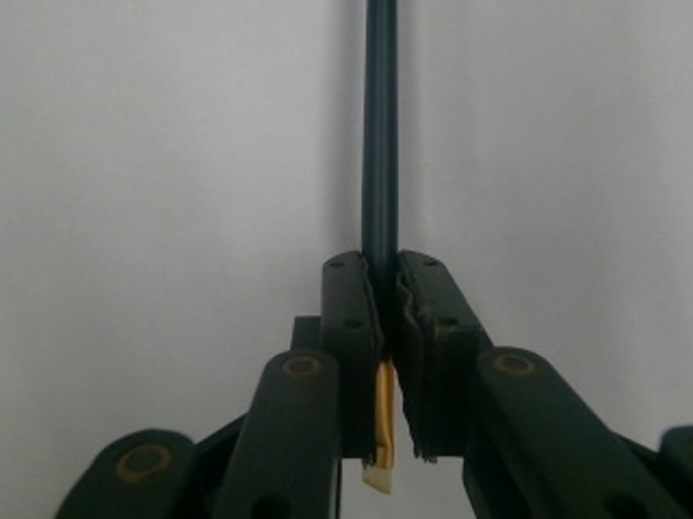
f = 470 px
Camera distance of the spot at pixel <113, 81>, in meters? 0.118 m
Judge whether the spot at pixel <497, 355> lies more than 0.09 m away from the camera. no
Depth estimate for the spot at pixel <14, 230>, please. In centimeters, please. 12.3 cm
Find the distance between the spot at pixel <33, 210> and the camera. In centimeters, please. 12.3 cm
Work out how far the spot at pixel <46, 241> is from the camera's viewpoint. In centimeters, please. 12.4 cm
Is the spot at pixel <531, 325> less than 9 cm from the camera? no
